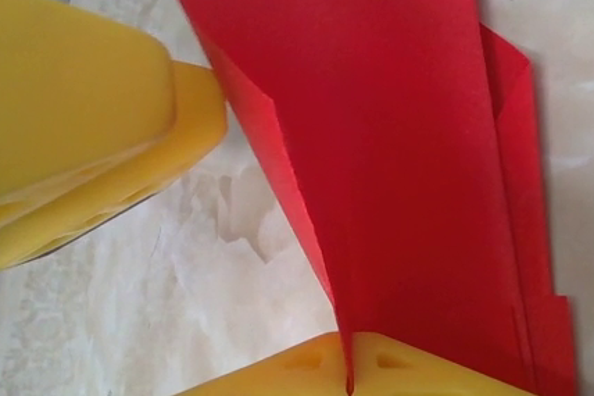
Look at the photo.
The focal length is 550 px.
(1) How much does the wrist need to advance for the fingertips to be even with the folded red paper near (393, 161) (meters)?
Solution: 0.030
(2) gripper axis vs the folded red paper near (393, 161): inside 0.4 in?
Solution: Nope
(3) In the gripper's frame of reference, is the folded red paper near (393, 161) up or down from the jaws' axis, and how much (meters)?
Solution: up 0.022
